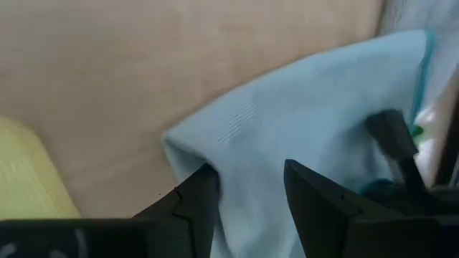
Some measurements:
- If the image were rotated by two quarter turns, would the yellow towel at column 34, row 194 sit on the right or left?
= right
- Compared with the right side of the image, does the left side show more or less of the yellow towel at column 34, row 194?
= more
